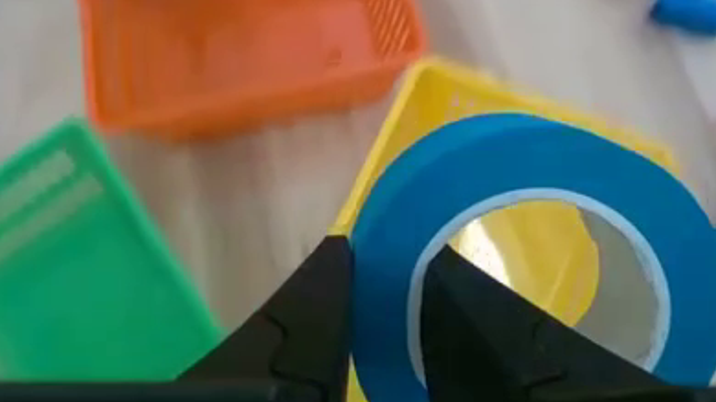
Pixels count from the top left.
- distance from camera to the point at <388, 24>: 292 mm.
- the point at <450, 83>–the point at <129, 182> distance: 170 mm.
- distance camera to the point at <540, 81>: 311 mm.
- camera-to-point at <450, 83> distance: 254 mm.
- the point at <33, 8> observed depth: 332 mm.
